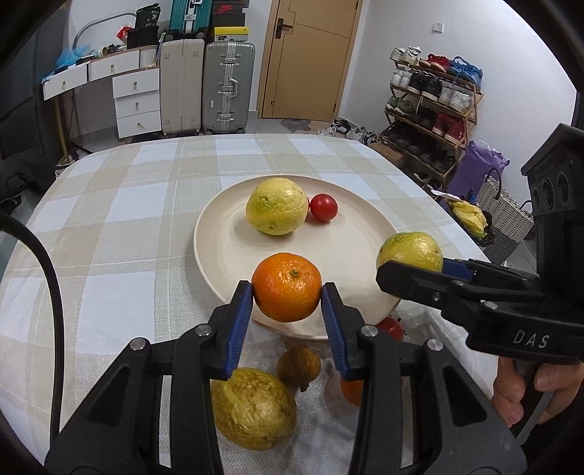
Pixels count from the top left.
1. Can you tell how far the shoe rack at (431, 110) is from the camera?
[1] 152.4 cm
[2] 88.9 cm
[1] 152.4 cm
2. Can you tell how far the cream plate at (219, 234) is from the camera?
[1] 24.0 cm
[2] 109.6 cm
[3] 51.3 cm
[1] 24.0 cm
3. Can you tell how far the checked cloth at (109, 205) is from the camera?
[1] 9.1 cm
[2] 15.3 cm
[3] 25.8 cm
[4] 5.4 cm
[3] 25.8 cm
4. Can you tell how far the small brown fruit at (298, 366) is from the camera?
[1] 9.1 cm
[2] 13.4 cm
[2] 13.4 cm
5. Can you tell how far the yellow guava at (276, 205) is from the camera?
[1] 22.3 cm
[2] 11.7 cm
[1] 22.3 cm
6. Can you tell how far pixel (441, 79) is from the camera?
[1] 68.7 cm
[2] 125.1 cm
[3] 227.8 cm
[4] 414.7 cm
[2] 125.1 cm
